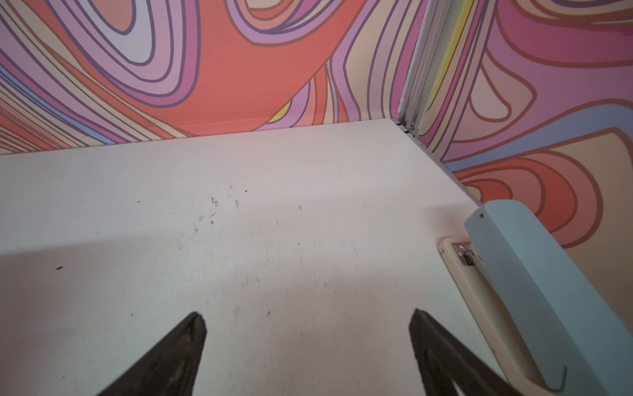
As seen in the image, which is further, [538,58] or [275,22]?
[275,22]

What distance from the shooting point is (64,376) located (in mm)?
147

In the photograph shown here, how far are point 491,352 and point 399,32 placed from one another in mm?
411

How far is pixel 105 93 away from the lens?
34.3 centimetres

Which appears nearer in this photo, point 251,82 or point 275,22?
point 275,22

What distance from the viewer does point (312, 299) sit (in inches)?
7.19

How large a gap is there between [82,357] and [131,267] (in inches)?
2.60

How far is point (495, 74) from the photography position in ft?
0.941

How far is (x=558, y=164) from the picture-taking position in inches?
9.21

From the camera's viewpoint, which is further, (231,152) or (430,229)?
(231,152)

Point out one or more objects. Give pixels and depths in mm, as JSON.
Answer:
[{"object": "grey-blue stapler", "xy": [534, 284], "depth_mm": 131}]

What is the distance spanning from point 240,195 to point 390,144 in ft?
0.798

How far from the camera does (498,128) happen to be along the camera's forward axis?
0.953 feet

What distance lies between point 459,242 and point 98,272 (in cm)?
33.0

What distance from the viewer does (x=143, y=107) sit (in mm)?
364

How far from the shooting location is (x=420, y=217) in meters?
0.243

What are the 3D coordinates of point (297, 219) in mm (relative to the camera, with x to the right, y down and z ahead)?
(-7, 23, 242)

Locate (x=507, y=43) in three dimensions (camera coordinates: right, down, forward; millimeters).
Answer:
(247, -174, 268)
